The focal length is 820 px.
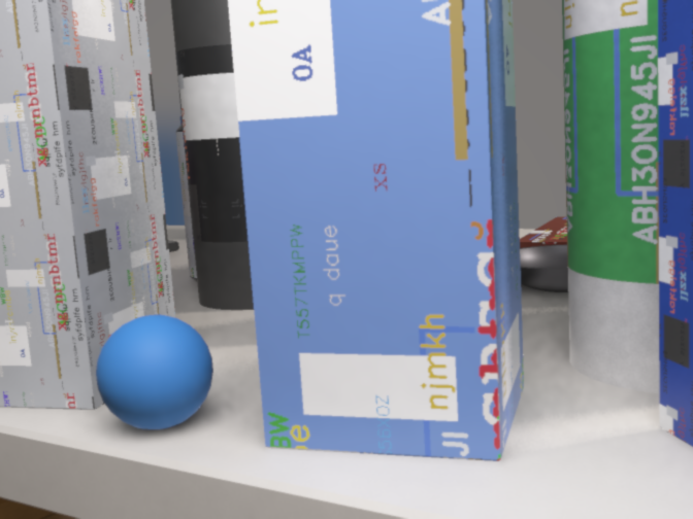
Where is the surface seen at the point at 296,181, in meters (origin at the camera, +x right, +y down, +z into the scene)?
(-0.015, -0.023, 0.246)

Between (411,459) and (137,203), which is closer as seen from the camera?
(411,459)

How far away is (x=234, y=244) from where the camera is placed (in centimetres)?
47.2

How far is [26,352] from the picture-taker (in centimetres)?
31.8

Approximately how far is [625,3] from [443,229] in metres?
0.111

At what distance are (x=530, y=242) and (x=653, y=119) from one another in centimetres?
26.7

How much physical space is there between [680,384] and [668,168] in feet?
0.214

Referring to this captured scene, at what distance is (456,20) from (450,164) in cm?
3.9

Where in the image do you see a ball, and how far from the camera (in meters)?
[154, 372], 0.270 meters

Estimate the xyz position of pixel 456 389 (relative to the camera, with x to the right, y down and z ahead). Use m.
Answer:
(0.032, 0.039, 0.242)

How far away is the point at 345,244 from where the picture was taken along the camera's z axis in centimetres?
24.4

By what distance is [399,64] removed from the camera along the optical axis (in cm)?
23.0

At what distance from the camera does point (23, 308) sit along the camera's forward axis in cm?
31.5

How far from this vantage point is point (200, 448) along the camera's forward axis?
0.883 ft

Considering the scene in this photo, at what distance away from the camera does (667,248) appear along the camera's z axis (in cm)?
24.4

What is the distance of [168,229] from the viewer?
93.9cm

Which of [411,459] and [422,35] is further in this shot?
[411,459]
